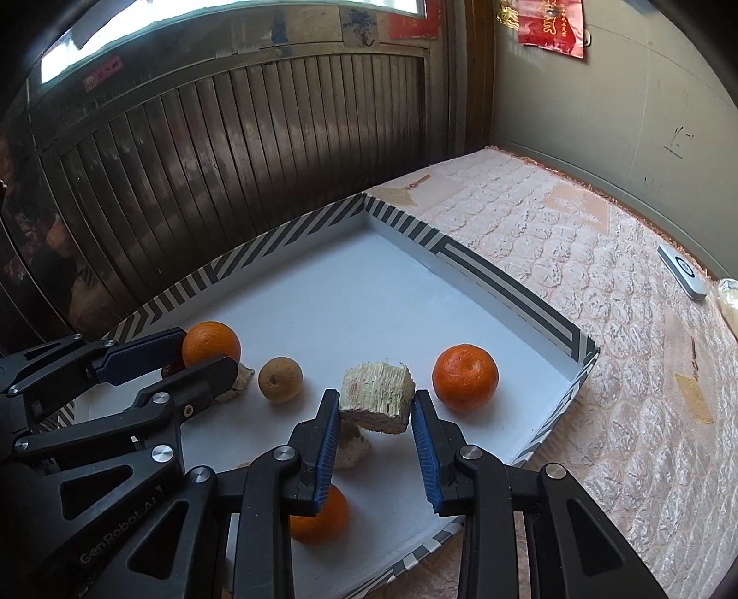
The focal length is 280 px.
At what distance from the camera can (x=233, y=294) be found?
0.703 feet

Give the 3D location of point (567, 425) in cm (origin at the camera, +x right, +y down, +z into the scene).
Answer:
(11.5, 5.7, 13.0)

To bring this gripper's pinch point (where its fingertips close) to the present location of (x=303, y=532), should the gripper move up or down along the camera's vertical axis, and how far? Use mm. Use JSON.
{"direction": "down", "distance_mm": 47}

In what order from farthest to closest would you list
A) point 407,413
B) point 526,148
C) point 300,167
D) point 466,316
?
point 526,148 → point 300,167 → point 466,316 → point 407,413

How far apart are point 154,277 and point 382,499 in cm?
35.8

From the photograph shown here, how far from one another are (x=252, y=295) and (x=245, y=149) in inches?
8.92

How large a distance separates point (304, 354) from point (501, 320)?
131 millimetres

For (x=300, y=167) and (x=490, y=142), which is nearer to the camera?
(x=300, y=167)

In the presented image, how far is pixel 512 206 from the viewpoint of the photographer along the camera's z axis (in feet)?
0.945

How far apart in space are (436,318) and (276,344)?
0.350 feet

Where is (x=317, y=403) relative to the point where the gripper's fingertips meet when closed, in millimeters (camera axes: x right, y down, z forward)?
(-31, 6, 24)

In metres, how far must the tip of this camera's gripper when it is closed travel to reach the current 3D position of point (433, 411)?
0.036

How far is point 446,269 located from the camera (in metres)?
0.199

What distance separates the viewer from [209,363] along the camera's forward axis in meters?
0.110

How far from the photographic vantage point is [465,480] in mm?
69

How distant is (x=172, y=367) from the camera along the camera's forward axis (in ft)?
0.428

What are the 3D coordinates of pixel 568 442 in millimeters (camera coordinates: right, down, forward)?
(113, 65, 124)

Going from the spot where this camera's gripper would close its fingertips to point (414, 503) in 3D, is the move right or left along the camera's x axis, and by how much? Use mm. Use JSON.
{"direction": "right", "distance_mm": 20}

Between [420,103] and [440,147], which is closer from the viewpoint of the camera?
[420,103]

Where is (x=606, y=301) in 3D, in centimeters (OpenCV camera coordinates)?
(20.7, -2.3, 18.5)

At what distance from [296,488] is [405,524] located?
73 millimetres

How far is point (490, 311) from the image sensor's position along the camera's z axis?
18.1cm

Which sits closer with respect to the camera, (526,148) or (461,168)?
(461,168)

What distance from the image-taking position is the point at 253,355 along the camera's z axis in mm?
177

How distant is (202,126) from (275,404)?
32.3 cm

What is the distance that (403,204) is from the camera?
0.963 feet

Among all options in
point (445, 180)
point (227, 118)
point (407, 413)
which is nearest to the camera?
point (407, 413)
